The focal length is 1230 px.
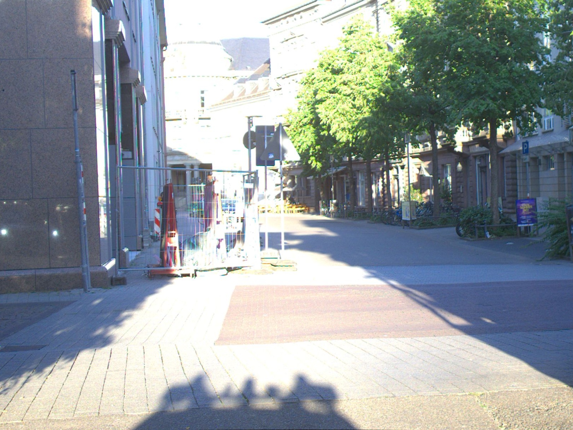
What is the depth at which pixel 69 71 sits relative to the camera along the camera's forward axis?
20.5m

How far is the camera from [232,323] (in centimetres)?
1477

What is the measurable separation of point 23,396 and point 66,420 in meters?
1.43

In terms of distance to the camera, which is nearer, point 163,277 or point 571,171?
point 163,277

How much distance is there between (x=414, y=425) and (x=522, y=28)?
113 ft

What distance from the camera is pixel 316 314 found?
15.6 m

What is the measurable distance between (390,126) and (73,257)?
4829cm

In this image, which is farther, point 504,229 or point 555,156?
point 555,156

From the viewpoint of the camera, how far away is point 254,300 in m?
17.6

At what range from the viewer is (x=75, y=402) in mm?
8734

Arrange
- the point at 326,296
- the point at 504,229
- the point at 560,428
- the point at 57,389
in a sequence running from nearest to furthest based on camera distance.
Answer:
1. the point at 560,428
2. the point at 57,389
3. the point at 326,296
4. the point at 504,229

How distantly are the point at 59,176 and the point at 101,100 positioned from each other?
57.0 inches

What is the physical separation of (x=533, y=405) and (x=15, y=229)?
45.6ft

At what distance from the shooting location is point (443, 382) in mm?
8852

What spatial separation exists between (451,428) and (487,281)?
1345 centimetres

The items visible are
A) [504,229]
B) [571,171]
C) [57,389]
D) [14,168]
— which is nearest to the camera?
[57,389]

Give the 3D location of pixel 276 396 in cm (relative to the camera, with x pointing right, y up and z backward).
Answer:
(-7, -126, -860)

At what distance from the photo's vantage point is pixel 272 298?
17933 mm

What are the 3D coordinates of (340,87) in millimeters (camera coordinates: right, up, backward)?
(3374, 7872, -76501)

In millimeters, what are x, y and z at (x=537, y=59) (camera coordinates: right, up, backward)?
(8270, 5090, -40317)

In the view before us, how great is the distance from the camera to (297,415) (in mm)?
7817

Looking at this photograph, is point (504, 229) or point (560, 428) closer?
point (560, 428)

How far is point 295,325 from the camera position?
14.3 meters
